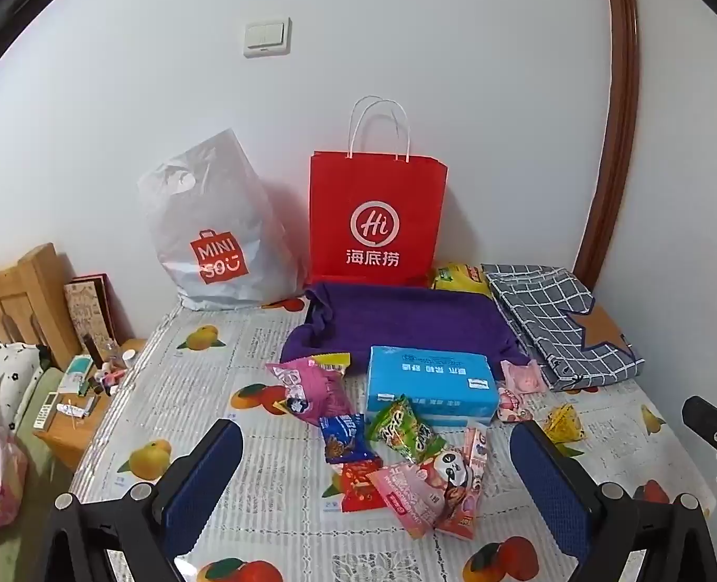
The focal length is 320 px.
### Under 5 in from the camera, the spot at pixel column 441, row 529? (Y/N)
N

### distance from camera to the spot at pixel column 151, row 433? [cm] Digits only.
30.9

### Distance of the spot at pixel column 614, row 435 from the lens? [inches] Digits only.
12.5

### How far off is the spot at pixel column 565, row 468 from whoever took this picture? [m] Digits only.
0.064

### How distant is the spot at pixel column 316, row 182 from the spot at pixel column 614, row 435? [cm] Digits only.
60.7

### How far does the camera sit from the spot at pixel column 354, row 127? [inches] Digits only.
22.2

